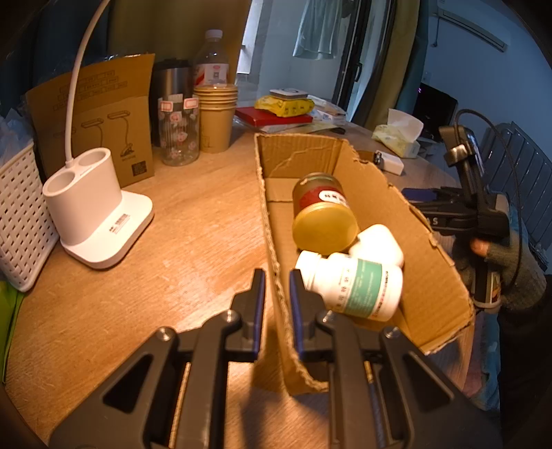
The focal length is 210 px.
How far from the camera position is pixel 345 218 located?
16.0cm

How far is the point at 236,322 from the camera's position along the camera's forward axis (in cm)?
7.5

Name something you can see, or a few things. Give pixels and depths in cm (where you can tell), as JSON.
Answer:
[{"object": "white basket", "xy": [17, 214]}, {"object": "brown carton", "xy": [104, 114]}, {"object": "glass jar", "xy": [179, 131]}, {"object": "gold-lidded jar", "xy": [323, 214], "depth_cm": 16.0}, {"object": "open cardboard box", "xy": [273, 221]}]

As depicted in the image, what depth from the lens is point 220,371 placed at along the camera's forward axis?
0.053m

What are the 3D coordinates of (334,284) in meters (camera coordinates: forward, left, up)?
(0.129, -0.039, -0.040)

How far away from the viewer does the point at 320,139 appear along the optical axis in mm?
262

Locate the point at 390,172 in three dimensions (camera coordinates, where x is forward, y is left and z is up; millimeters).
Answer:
(390, -243, 105)

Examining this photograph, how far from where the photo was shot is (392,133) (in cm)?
48.7

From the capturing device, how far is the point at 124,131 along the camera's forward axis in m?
0.195

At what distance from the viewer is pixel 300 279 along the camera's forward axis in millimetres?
108

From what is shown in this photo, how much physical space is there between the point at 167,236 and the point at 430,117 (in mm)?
2041

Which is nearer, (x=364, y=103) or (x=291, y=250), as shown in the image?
(x=291, y=250)

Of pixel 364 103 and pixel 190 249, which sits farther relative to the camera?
pixel 364 103

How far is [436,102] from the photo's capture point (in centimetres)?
120.4

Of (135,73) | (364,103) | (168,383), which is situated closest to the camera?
(168,383)

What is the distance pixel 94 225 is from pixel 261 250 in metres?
0.175

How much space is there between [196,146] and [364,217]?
10.26 inches

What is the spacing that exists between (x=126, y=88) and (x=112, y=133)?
58 mm
